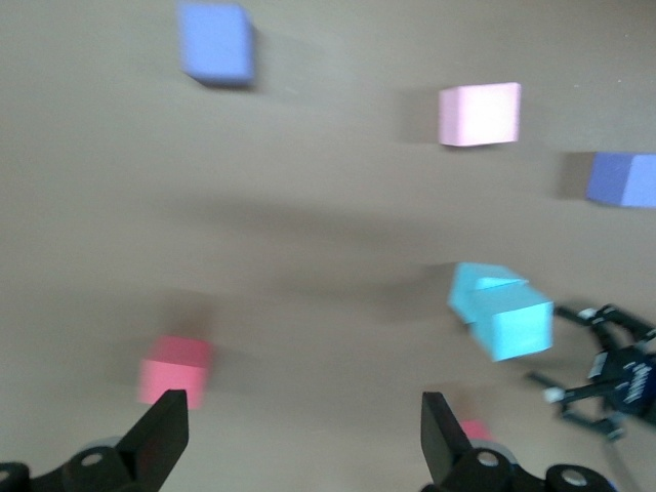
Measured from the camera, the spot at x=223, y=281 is 19.5 inches away.
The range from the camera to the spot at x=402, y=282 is 20.5 inches.
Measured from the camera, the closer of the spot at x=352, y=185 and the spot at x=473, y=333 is the spot at x=352, y=185.
